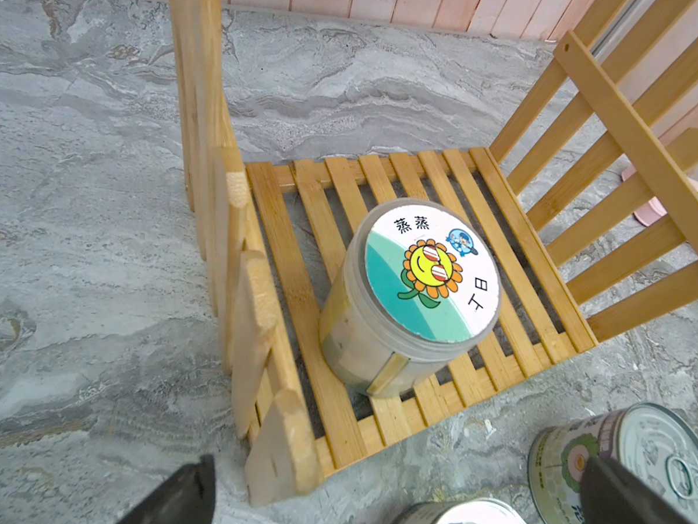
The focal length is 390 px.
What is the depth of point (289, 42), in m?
0.407
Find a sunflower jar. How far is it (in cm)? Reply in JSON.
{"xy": [413, 303], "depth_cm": 18.4}
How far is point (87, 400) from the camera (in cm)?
21.1
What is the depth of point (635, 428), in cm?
23.0
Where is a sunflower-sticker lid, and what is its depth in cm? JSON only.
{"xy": [428, 259], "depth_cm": 19.9}
